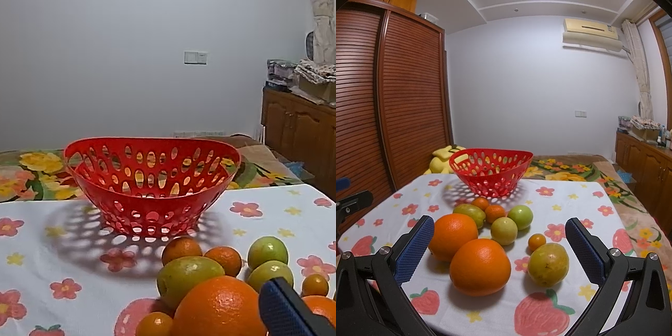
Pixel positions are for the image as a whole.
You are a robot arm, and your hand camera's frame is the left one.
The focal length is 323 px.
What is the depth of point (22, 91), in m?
2.12
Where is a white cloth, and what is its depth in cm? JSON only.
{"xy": [33, 257], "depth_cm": 39.4}
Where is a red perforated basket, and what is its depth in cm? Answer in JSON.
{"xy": [149, 184], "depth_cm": 55.4}
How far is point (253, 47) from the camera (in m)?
2.18
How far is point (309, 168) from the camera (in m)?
1.87
